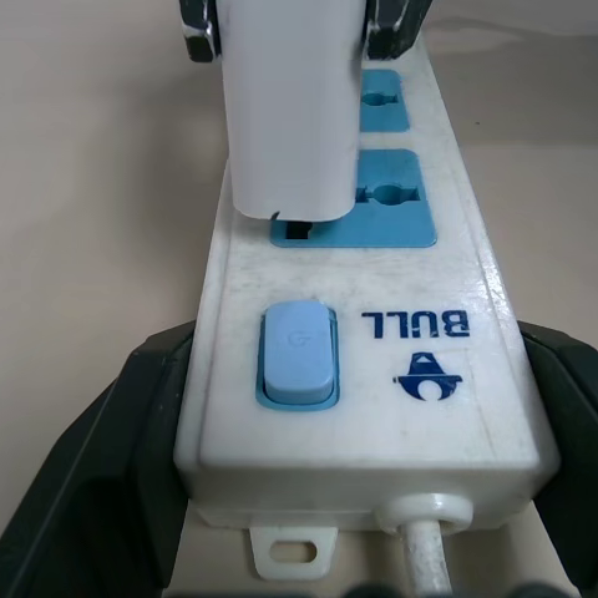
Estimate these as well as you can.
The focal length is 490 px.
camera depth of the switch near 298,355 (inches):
3
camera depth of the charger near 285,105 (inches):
3
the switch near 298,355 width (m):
0.01
